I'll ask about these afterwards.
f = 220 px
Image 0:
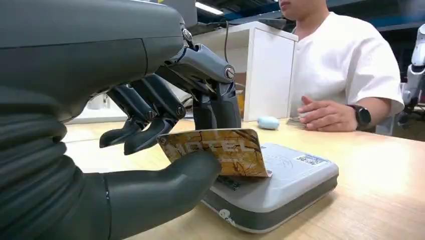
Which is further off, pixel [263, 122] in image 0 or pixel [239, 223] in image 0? pixel [263, 122] in image 0
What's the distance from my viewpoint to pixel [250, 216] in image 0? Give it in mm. 139
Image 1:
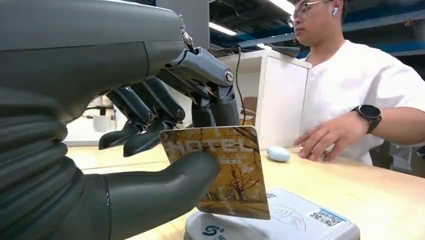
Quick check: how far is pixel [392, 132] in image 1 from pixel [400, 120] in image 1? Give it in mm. 33
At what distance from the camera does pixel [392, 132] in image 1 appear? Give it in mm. 503
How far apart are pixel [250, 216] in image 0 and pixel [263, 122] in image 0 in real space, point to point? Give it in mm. 390
